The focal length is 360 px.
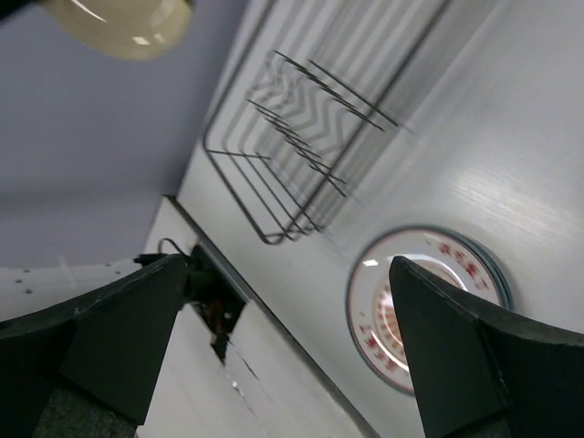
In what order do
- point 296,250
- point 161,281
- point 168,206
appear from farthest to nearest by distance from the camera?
point 168,206 → point 296,250 → point 161,281

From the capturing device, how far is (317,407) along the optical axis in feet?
1.576

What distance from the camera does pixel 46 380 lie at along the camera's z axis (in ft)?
0.226

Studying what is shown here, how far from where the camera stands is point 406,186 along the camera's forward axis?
16.93 inches

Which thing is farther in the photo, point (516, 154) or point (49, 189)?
point (49, 189)

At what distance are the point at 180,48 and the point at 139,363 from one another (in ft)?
2.456

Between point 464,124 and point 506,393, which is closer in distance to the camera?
point 506,393

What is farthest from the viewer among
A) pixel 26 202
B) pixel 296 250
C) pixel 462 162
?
pixel 26 202

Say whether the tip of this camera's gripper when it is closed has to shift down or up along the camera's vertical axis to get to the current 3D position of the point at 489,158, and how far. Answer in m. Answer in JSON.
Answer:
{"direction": "up", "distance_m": 0.079}

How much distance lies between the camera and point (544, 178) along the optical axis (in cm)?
33.3

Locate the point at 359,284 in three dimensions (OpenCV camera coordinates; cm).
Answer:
(7.1, 8.2, 43.5)

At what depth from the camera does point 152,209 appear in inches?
33.67

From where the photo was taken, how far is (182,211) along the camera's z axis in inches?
31.51

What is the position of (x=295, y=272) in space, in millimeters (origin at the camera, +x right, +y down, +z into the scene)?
(-8, 85, 543)

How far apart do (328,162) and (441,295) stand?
17.11 inches

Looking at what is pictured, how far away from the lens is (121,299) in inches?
3.84

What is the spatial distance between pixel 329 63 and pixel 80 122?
48.8cm

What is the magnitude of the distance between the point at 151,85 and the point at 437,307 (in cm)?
76.8

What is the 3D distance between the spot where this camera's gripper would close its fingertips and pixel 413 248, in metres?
0.281

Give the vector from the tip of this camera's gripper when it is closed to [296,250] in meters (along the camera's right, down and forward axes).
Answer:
(0.000, 0.033, 0.397)

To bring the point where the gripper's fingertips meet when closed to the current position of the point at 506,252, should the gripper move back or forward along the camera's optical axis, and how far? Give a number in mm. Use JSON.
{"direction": "forward", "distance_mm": 199}

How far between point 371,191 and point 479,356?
398 millimetres

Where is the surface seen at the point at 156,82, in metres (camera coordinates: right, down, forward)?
(-0.292, -0.272, 0.724)

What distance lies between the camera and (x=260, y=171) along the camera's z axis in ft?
2.046

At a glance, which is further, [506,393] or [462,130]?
[462,130]

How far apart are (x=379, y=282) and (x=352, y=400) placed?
6.24 inches

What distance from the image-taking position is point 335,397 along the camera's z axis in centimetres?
46.5
